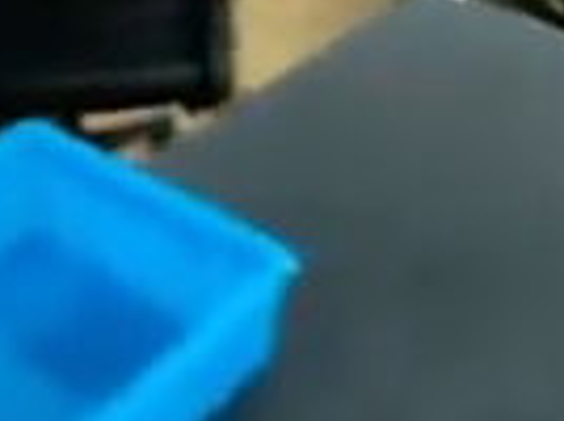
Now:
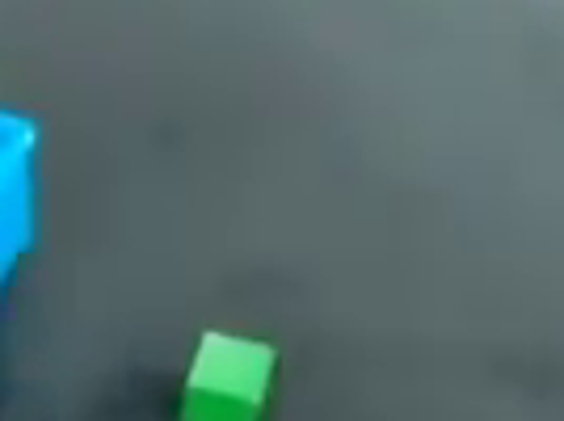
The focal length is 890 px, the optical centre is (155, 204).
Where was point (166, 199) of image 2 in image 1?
[411, 344]
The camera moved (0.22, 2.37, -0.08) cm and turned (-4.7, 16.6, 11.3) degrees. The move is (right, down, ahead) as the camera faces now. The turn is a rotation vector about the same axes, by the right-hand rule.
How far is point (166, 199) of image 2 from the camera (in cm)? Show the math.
Same point in image 1: (411, 344)
Lens distortion: too large to triangulate
Depth ≈ 47.5 cm
